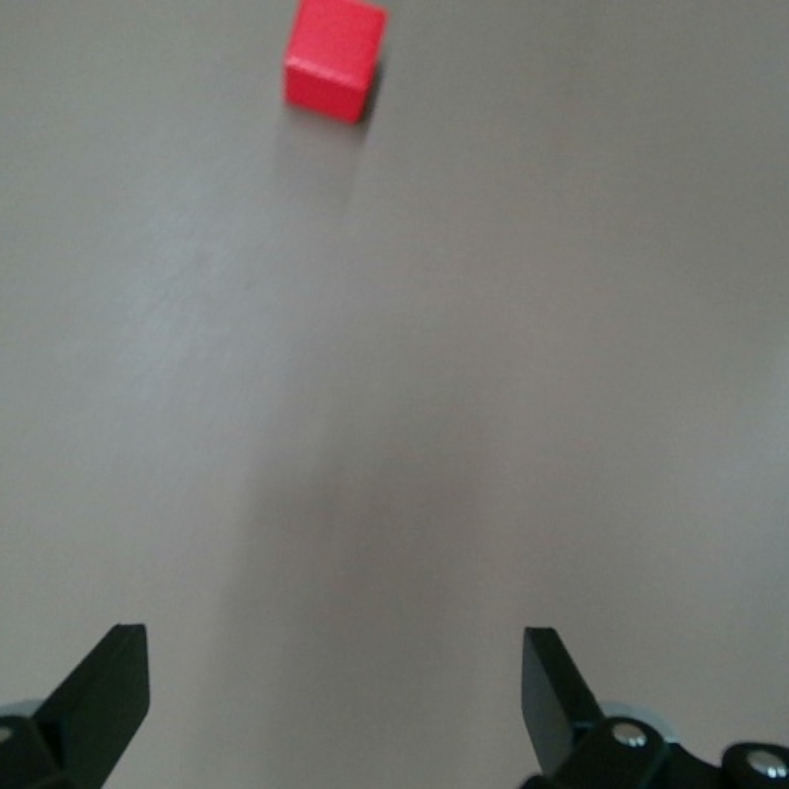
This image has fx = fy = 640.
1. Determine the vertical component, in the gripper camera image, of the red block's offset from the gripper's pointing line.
0.249 meters up
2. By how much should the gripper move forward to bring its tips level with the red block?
about 0.212 meters
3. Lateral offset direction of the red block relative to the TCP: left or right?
left
